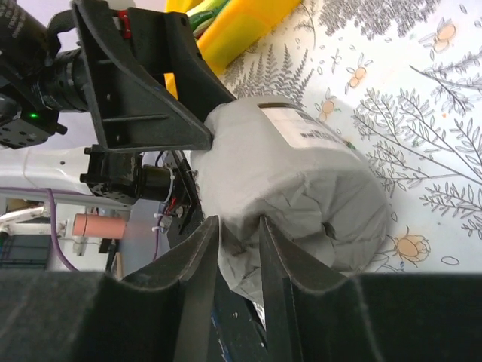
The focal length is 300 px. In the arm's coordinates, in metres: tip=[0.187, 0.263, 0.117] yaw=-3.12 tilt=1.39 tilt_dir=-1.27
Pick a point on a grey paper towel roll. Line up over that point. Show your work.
Grey paper towel roll: pixel (301, 173)
Where the gripper would land: (238, 222)
Offset right in the image ≈ 0.031 m
Offset up in the image ≈ 0.018 m
Image right, in the arm's axes = (cos(yaw), sin(yaw)) = (cos(-3.12), sin(-3.12)) = (-1.000, -0.022)
Image up, in the arm's axes = (-sin(yaw), cos(yaw)) = (0.022, -1.000)
Move = offset right × image right + offset up × image up = 0.031 × (-1.000, -0.022) + 0.018 × (0.022, -1.000) = (-0.031, -0.019) m
New position = tip + move = (0.187, 0.263) + (-0.031, -0.019) = (0.156, 0.244) m
Length of the move = √((-0.031)² + (-0.019)²) = 0.036 m
Lined up to begin with (within 0.02 m)? 0.036 ≥ 0.02, so no
